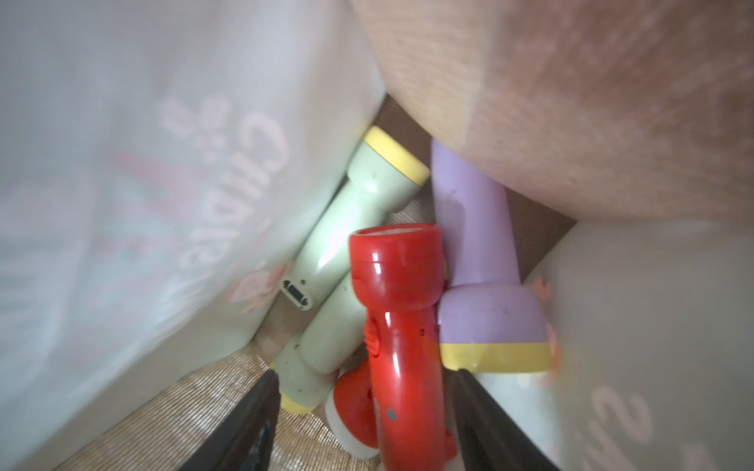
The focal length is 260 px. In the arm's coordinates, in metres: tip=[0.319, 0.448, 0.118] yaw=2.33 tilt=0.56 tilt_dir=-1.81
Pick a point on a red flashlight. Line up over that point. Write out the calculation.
Red flashlight: at (395, 293)
Where the gripper would land: (383, 359)
Error right in the picture: about 0.006 m
Error up in the picture: about 0.027 m
Picture right, in the arm's axes = (cos(yaw), sin(yaw)) = (cos(2.33), sin(2.33)) = (-0.688, 0.725)
Picture up, in the arm's axes = (-sin(yaw), cos(yaw)) = (-0.725, -0.688)
Move = error right * picture right + error up * picture up = 0.006 * (-0.688, 0.725) + 0.027 * (-0.725, -0.688) = (-0.024, -0.014) m
New position = tip + move = (0.319, 0.448) + (-0.024, -0.014) = (0.295, 0.434) m
Distance to move = sqrt((-0.024)^2 + (-0.014)^2) = 0.028 m
Lined up before moving (within 0.02 m)? 0.028 >= 0.02, so no
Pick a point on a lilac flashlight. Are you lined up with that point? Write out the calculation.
Lilac flashlight: at (481, 253)
Where the gripper would land: (383, 359)
Error right in the picture: about 0.041 m
Error up in the picture: about 0.043 m
Picture right, in the arm's axes = (cos(yaw), sin(yaw)) = (cos(2.33), sin(2.33)) = (-0.688, 0.725)
Picture up, in the arm's axes = (-sin(yaw), cos(yaw)) = (-0.725, -0.688)
Move = error right * picture right + error up * picture up = 0.041 * (-0.688, 0.725) + 0.043 * (-0.725, -0.688) = (-0.059, 0.000) m
New position = tip + move = (0.319, 0.448) + (-0.059, 0.000) = (0.260, 0.448) m
Distance to move = sqrt((-0.059)^2 + 0.000^2) = 0.059 m
Lined up (within 0.02 m)? 0.059 >= 0.02, so no
